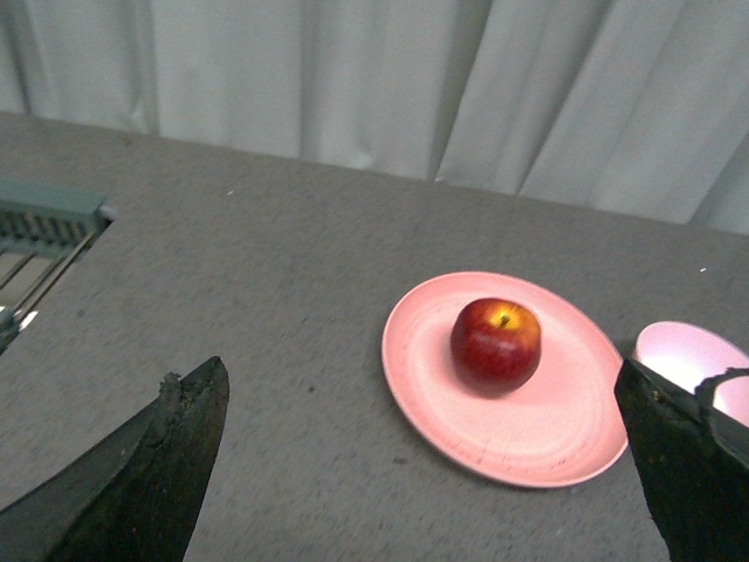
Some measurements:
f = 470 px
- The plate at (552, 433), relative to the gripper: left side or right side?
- For the plate at (552, 433), it's right.
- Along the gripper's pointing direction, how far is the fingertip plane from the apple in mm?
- Approx. 224 mm.
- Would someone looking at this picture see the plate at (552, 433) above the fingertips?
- No.
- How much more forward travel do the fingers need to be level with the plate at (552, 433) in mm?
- 203 mm or so.
